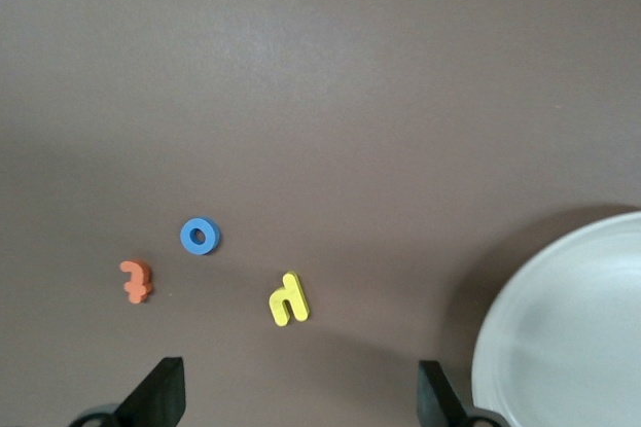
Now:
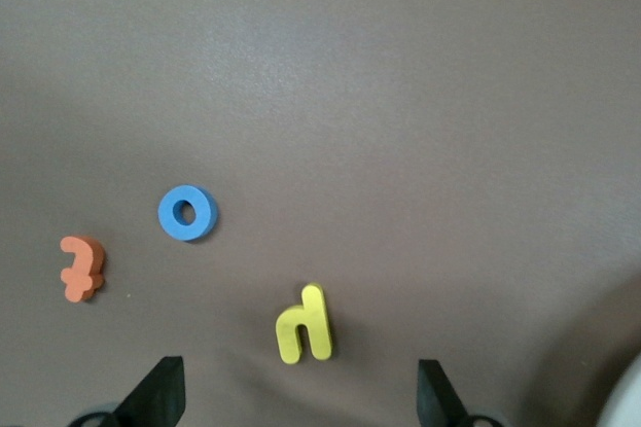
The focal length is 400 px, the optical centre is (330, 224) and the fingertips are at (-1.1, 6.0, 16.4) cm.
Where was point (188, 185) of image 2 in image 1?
[198, 218]
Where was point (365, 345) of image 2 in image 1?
[332, 305]
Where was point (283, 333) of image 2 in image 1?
[274, 306]
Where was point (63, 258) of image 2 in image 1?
[123, 276]
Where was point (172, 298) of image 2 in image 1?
[199, 293]
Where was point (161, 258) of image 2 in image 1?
[187, 268]
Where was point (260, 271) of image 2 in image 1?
[254, 267]
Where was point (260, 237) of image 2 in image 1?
[251, 245]
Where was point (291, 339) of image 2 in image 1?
[280, 309]
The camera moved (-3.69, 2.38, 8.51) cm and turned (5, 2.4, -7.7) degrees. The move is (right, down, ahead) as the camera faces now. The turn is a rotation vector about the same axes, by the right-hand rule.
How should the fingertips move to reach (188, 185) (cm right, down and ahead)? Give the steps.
In image 1: (198, 218)
Lens distortion: small
Corrected for the turn = (198, 218) rotated by (-5, -2.4, 7.7) degrees = (179, 234)
Parallax in y = 234 - 185 = 49 px
Pixels from centre = 234 - 224 = 10 px
Depth = (focal length * move down - pixels from centre * move ahead) / parallax = (400 * 2.38 - 10 * 8.51) / 49 = (952 - 85.1) / 49 = 866.9 / 49 = 17.7 cm
Right of the camera = (x - centre x) * depth / focal length = (188 - 330) * 17.7 / 400 = -6.3 cm
Down from the camera = (y - centre y) * depth / focal length = (185 - 224) * 17.7 / 400 = -1.7 cm
Offset = (right, down, depth) - fingertips = (-6.3, -1.7, 17.7) - (-1.1, 6.0, 16.4) = (-5.2, -7.7, 1.3) cm
If I closed now, would that point be between the fingertips? no
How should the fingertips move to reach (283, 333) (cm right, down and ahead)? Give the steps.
In image 1: (274, 306)
Lens distortion: small
Corrected for the turn = (274, 306) rotated by (-5, -2.4, 7.7) degrees = (242, 334)
Parallax in x = 242 - 283 = -41 px
Pixels from centre = 242 - 330 = -88 px
Depth = (focal length * move right - pixels from centre * move ahead) / parallax = (400 * (-3.69) - (-88) * 8.51) / (-41) = (-1476 - (-748.88)) / (-41) = -727.12 / (-41) = 17.7 cm
Right of the camera = (x - centre x) * depth / focal length = (283 - 330) * 17.7 / 400 = -2.1 cm
Down from the camera = (y - centre y) * depth / focal length = (333 - 224) * 17.7 / 400 = 4.8 cm
Offset = (right, down, depth) - fingertips = (-2.1, 4.8, 17.7) - (-1.1, 6.0, 16.4) = (-1.0, -1.2, 1.3) cm
If I closed now, would that point be between the fingertips? no
